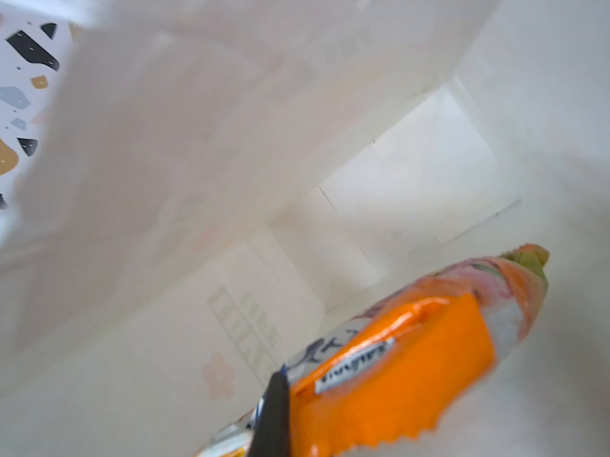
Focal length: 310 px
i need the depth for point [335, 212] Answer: Around 36.3 centimeters.
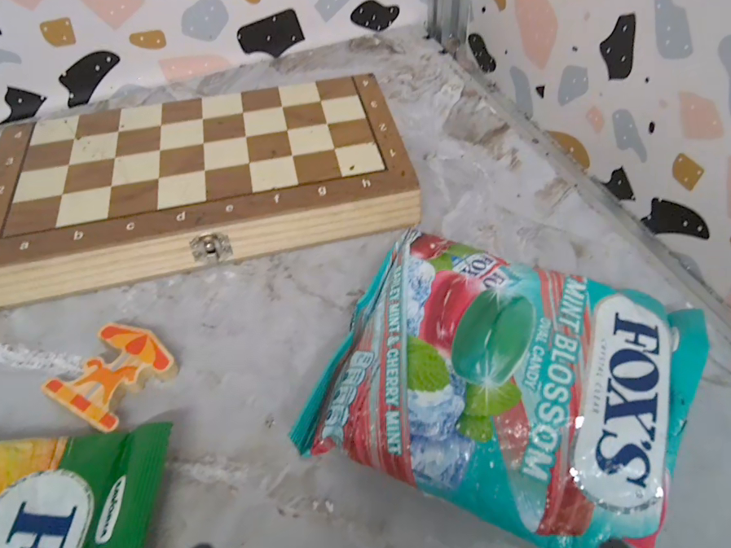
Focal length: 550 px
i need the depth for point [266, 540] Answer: Around 22.5 centimeters.
